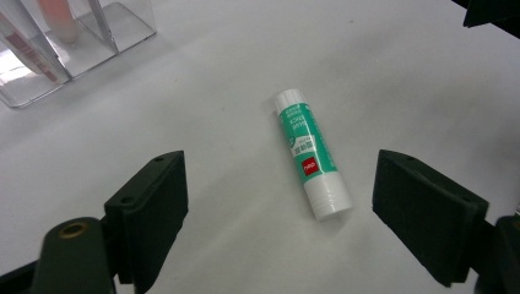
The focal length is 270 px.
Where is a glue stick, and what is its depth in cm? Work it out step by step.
Pixel: (312, 152)
Opposite edges: (286, 91), (334, 213)
Apparent size = √((334 - 286)² + (213 - 91)²) = 131 px
True size ≈ 9.5 cm
Depth = focal length × true size / apparent size = 270 × 9.5 / 131 = 19.6 cm
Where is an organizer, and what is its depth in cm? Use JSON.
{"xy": [80, 42], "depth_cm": 19.0}
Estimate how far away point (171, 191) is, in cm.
7.8
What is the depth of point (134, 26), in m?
0.218
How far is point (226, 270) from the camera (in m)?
0.161
